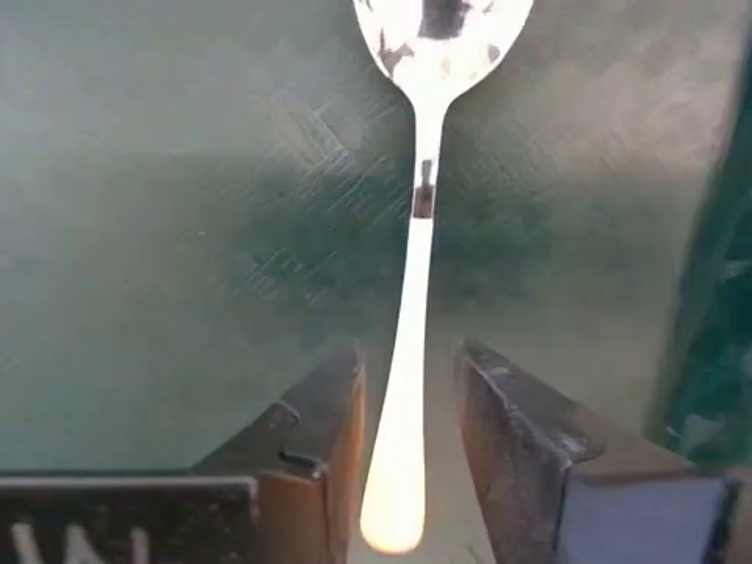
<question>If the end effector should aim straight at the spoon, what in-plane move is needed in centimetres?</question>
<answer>0.4 to the right, 6.5 up</answer>
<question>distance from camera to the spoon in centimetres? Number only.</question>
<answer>10.8</answer>
